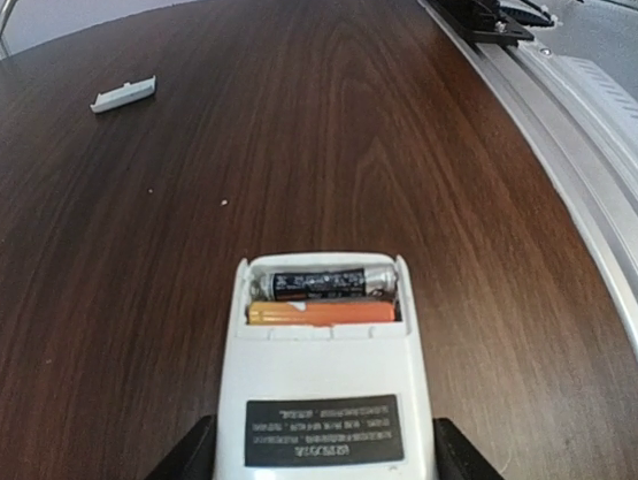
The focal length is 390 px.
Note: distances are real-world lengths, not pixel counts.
Prompt: Give me the direct distance from the point at 270,77 to the point at 204,183.
Response: 0.112 m

Prompt: At what distance from the camera does the point at 4,368 appear?
Response: 0.114 m

Prompt: Could you check which is nearer to the camera, the point at 204,183 or the point at 186,115?
Response: the point at 204,183

Prompt: Is the distance from the camera to the point at 366,411 greater than the distance to the point at 251,142? (Y/N)
Response: N

Prompt: what is distance of the point at 256,62 to the camera
Response: 0.269 m

Prompt: Check whether the distance from the camera to the point at 270,77 is below 0.53 m. (Y/N)
Response: Y

